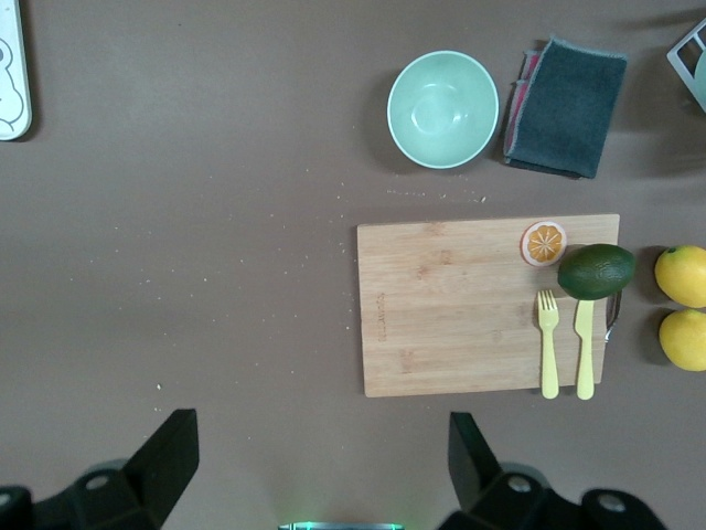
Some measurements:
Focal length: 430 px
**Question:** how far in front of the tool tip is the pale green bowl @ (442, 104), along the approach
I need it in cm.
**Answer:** 35.5 centimetres

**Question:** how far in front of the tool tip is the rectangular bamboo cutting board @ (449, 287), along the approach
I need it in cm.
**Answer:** 38.6 centimetres

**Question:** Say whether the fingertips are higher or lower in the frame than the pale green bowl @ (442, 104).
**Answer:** lower

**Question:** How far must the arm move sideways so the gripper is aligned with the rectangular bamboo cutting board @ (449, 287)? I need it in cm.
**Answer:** right by 13.5 centimetres

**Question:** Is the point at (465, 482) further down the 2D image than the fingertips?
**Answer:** yes

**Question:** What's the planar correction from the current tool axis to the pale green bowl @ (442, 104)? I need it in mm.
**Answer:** right by 115 millimetres and up by 208 millimetres

